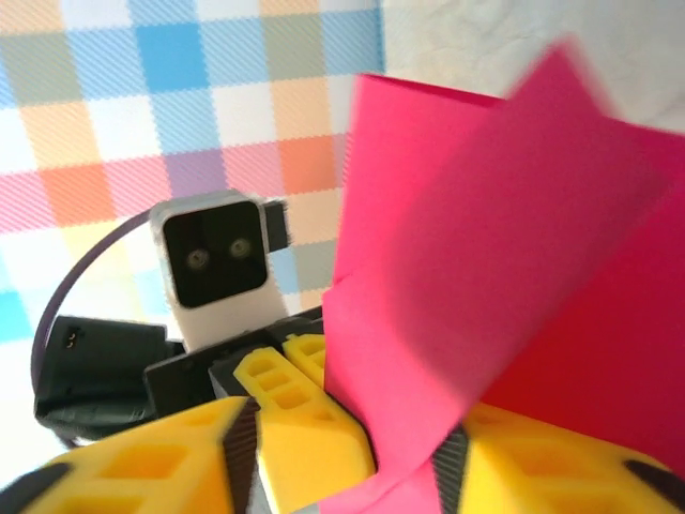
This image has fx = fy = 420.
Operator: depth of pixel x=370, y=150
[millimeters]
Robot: 82 mm, roughly.
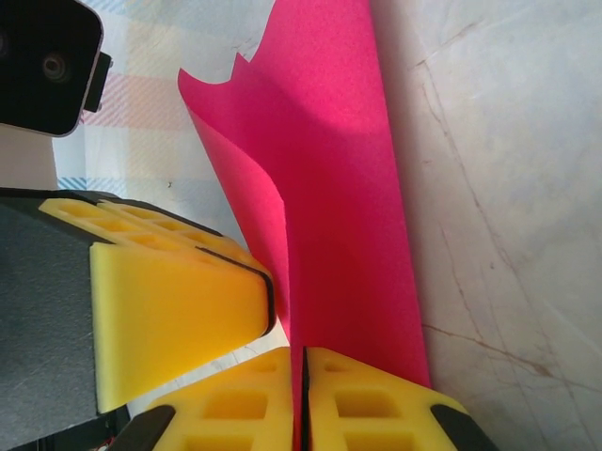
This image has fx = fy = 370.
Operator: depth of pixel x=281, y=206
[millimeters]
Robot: 103 mm, roughly.
